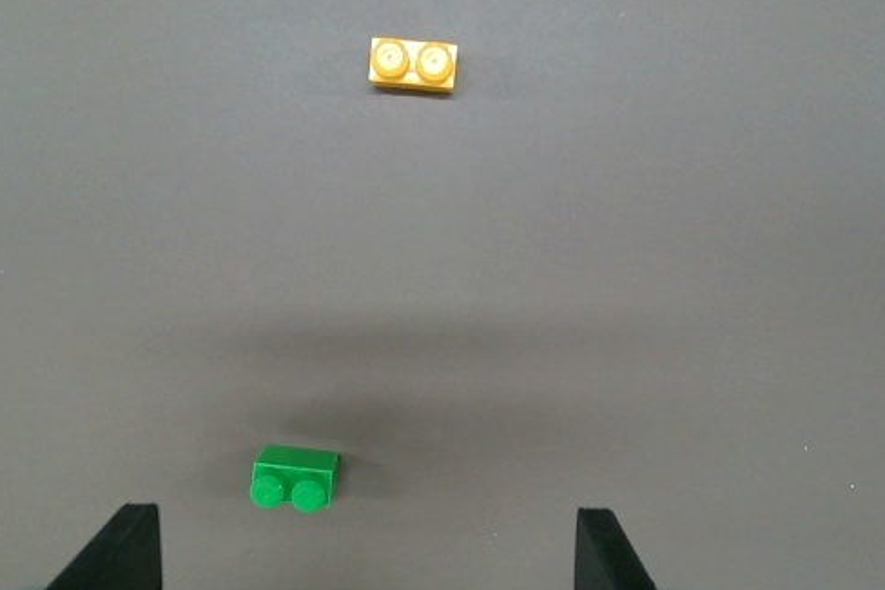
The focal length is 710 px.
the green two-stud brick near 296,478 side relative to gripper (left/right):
left
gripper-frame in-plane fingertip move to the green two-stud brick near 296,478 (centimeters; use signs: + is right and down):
[-8.3, 14.3]
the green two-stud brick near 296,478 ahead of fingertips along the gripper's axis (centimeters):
37.0
